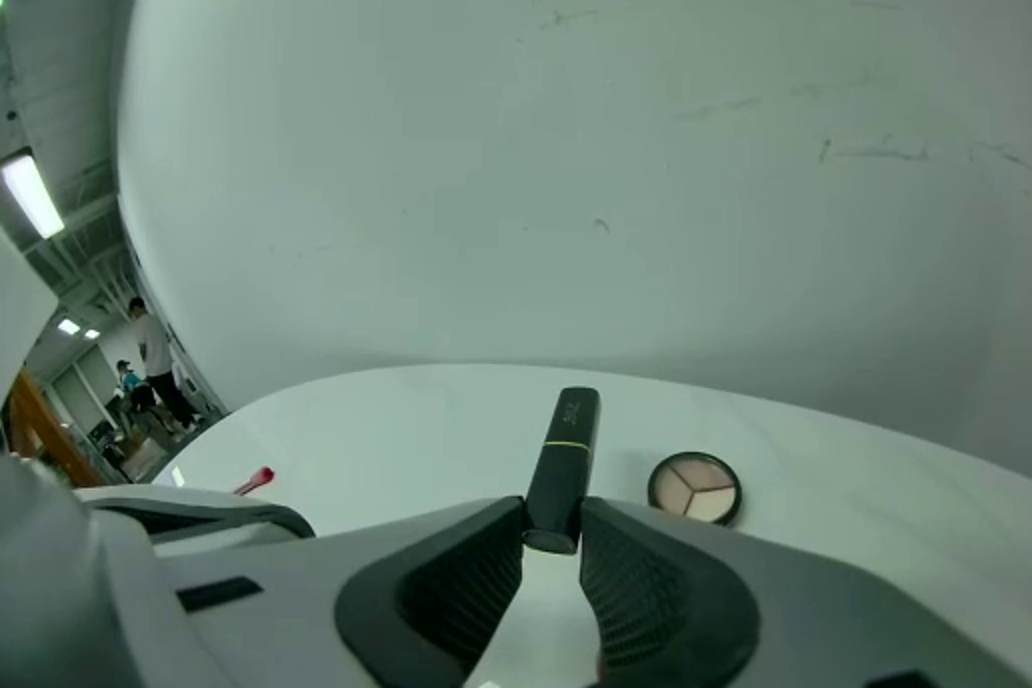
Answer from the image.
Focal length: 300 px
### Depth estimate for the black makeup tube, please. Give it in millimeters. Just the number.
116

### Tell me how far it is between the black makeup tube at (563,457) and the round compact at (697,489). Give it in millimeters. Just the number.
84

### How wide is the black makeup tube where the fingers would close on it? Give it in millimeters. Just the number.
21

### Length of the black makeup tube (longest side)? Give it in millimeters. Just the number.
69

